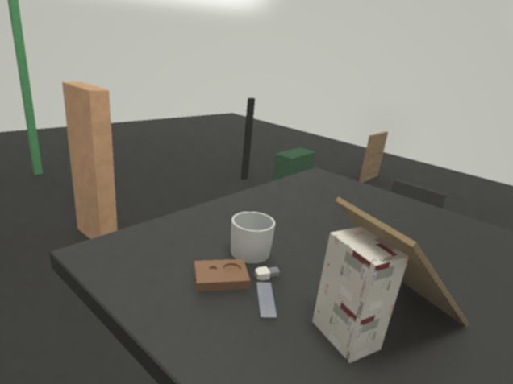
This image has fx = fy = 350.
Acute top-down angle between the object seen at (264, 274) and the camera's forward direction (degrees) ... 66
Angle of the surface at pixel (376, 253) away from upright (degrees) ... 90
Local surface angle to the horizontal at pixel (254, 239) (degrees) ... 89
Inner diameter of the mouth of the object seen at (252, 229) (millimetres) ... 60
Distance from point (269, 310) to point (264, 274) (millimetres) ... 65
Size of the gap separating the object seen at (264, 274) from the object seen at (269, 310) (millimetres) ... 10
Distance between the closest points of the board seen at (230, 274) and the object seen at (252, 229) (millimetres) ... 11
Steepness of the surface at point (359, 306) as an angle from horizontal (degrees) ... 90
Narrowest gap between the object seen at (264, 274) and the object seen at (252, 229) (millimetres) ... 24
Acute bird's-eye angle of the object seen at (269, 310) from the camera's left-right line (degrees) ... 86
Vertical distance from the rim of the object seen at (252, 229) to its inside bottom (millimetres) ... 52
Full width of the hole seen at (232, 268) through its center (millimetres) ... 25
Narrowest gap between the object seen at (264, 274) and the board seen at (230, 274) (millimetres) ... 13
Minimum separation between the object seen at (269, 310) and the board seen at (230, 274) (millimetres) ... 10
